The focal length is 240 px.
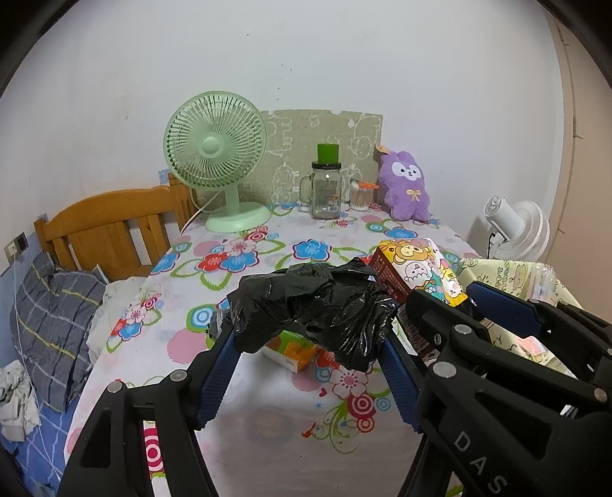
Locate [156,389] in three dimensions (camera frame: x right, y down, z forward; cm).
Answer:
(-5.2, 4.7, 5.8)

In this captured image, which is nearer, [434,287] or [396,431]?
[434,287]

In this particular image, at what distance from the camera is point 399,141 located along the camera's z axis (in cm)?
63.6

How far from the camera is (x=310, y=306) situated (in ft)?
0.33

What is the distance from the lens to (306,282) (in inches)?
3.95

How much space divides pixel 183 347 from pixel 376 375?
9.16 inches

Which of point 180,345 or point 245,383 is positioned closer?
point 245,383

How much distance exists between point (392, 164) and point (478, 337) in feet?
2.07

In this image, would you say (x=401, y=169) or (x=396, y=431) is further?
(x=401, y=169)

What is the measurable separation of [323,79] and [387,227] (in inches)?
17.72

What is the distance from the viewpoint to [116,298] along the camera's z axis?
1.471ft

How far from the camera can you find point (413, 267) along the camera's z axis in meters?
0.12

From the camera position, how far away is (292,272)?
4.14 inches

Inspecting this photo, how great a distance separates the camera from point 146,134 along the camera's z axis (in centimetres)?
54.7

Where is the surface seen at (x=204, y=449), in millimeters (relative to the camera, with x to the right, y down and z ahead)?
(-95, 180, 141)

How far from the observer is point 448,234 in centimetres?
52.9

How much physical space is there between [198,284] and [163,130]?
52.6cm

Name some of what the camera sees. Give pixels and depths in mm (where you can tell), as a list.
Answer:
- crumpled black plastic bag [313,307]: 99 mm
- cotton-swab holder [361,195]: 630 mm
- grey cloth [215,326]
- green fan [215,153]: 409 mm
- glass jar [326,191]
- orange-green pack [292,349]: 225 mm
